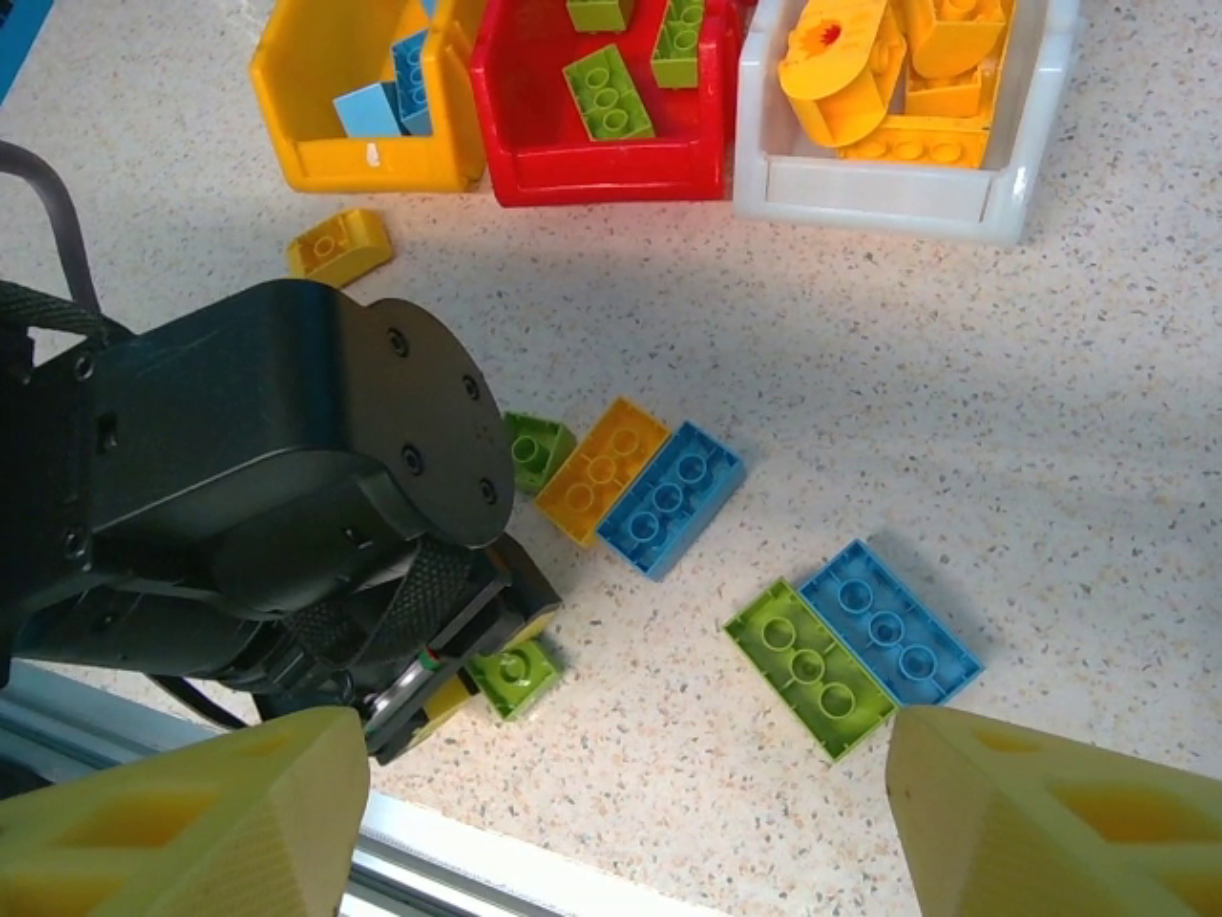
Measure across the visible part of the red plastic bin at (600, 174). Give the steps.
True size ≈ 12.4 cm
Opposite edges: (476, 104), (734, 104)
Size in pixels = 734 − 476 = 258 px
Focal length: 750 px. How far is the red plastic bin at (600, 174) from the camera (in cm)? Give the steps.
Depth = focal length × true size ÷ size in pixels = 750 × 12.4 ÷ 258 = 36.0 cm
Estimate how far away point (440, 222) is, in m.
0.434
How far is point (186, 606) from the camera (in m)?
0.173
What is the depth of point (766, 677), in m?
0.285
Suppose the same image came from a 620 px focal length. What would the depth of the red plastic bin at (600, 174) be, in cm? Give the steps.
Depth = focal length × true size ÷ size in pixels = 620 × 12.4 ÷ 258 = 29.8 cm
